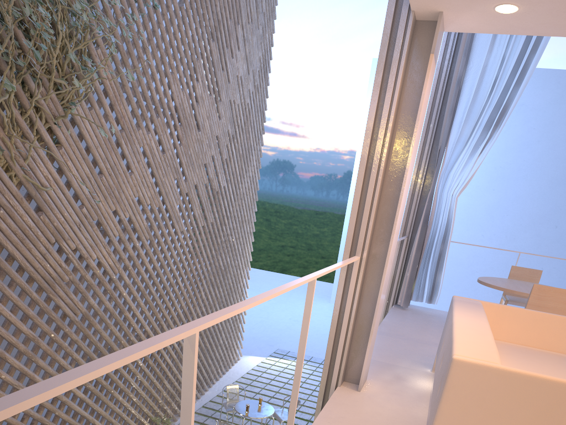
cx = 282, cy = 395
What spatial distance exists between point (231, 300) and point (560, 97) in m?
6.81

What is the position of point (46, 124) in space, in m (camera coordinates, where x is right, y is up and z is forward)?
(-1.05, 1.20, 2.02)

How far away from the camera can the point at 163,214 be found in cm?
319

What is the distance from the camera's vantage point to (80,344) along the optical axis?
101 inches

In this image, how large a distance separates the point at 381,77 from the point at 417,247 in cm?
184

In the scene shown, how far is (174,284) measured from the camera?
11.7 feet

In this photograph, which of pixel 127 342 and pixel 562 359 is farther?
pixel 127 342

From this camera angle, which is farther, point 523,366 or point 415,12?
point 523,366

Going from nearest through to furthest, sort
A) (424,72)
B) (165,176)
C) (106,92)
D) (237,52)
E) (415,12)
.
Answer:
(415,12) < (424,72) < (106,92) < (165,176) < (237,52)

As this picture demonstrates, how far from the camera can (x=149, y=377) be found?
11.5 ft

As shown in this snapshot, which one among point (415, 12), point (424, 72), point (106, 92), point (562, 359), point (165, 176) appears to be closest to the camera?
point (415, 12)

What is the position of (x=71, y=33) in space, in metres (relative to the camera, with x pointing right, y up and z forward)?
(-0.95, 1.62, 2.04)

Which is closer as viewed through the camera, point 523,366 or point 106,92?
point 523,366

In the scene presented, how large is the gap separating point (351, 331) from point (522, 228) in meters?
8.22

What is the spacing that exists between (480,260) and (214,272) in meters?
6.30

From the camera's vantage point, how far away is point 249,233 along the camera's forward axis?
518cm

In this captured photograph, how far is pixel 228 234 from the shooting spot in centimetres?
455

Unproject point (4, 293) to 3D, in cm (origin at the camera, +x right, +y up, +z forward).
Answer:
(-121, 44, 198)

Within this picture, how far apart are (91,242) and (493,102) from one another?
2.55 meters

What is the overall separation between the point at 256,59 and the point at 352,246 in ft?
12.4

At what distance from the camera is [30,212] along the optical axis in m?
2.01

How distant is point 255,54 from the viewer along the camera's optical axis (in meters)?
4.22

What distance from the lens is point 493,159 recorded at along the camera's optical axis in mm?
8037
